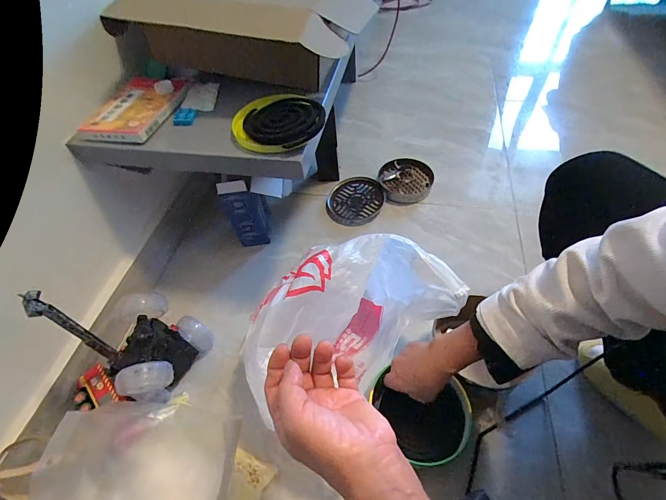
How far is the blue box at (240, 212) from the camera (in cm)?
69.1
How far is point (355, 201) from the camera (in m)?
0.806
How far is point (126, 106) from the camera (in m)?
0.550
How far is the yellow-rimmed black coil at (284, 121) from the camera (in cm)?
50.1
